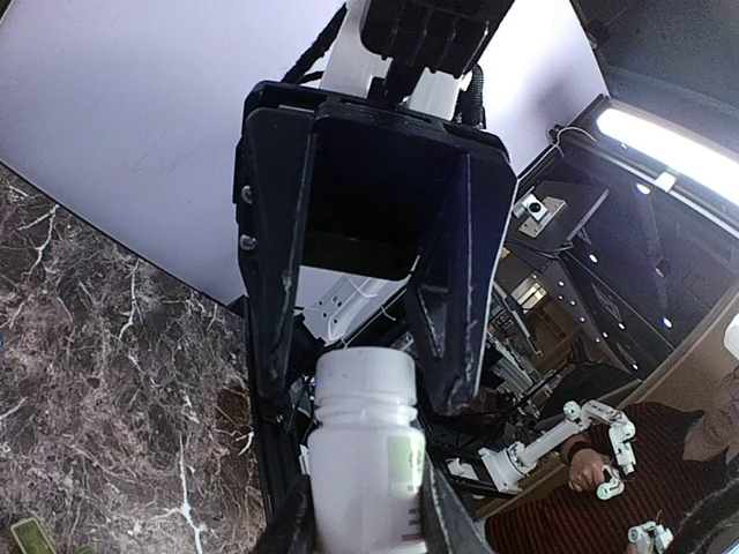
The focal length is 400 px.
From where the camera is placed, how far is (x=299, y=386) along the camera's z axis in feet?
2.165

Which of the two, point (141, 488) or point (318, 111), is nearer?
point (318, 111)

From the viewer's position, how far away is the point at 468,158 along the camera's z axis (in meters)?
0.125

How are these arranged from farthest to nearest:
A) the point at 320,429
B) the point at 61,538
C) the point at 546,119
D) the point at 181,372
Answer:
the point at 546,119, the point at 181,372, the point at 61,538, the point at 320,429

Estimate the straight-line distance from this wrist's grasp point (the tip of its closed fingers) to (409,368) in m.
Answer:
0.034

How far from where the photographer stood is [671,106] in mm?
1751

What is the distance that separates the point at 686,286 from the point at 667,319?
59.5 centimetres

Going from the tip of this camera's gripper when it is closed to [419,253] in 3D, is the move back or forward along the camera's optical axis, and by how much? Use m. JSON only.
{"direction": "forward", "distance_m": 0.070}

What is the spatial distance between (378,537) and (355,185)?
0.113 meters

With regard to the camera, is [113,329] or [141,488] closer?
[141,488]

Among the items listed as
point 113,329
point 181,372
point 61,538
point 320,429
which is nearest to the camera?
point 320,429

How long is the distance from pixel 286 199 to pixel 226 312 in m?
0.659

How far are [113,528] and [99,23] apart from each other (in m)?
0.695

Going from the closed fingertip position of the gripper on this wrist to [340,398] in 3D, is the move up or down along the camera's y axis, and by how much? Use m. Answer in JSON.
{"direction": "up", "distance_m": 0.027}

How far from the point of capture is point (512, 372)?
13.002ft

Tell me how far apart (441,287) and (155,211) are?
0.664 metres

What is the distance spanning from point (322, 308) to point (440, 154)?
462 mm

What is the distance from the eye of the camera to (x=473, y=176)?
0.401 feet

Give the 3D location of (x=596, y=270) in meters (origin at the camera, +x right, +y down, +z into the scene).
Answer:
(3.490, -0.121, 5.142)

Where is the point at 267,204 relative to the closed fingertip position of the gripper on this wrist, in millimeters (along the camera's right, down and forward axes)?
(-27, -74, 9)

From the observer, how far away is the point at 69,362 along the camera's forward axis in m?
0.365

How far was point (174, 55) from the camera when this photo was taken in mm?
522

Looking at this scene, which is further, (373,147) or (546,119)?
(546,119)

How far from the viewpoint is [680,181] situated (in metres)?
0.490

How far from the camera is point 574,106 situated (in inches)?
29.80

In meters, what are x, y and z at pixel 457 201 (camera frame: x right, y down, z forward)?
(0.032, -0.025, 0.126)

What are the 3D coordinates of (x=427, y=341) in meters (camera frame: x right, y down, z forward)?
(0.022, 0.020, 0.126)
